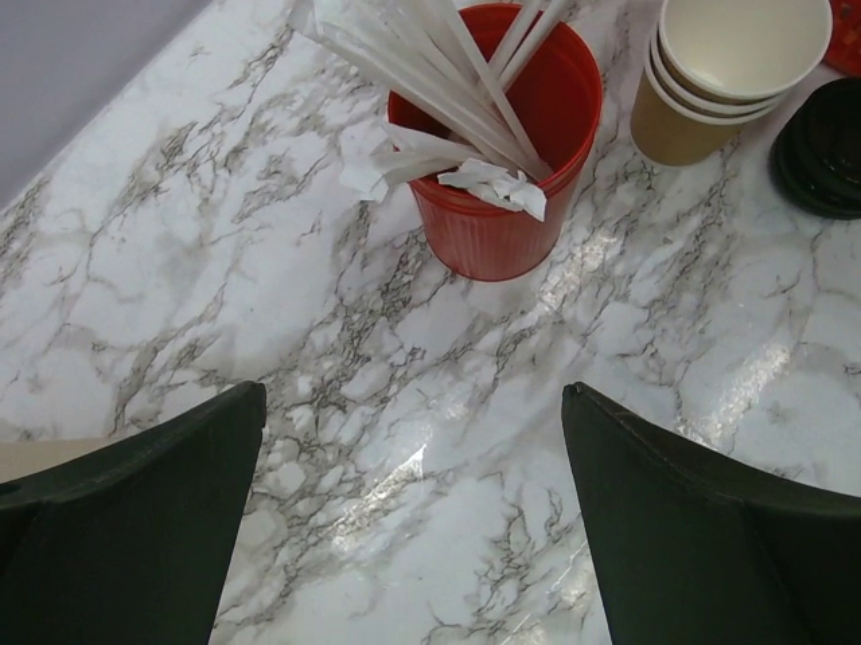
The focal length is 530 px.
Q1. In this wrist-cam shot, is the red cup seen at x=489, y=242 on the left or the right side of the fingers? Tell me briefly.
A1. Relative to my fingers, the red cup seen at x=489, y=242 is on my right.

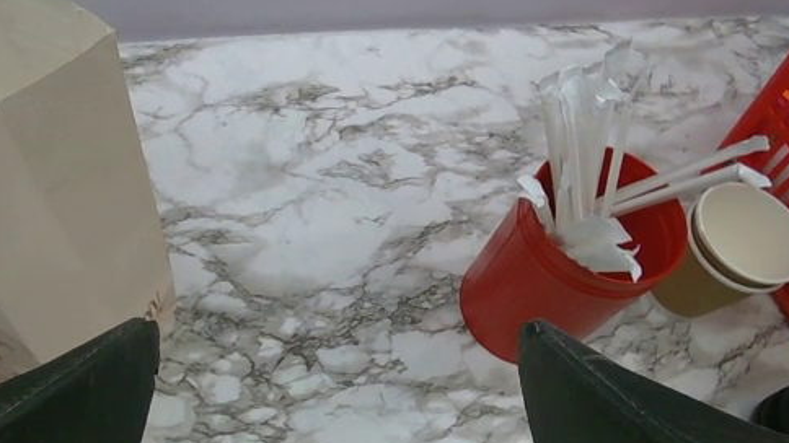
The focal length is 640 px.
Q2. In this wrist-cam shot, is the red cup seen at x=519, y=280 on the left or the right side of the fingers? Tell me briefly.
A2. Relative to my fingers, the red cup seen at x=519, y=280 is on my right.

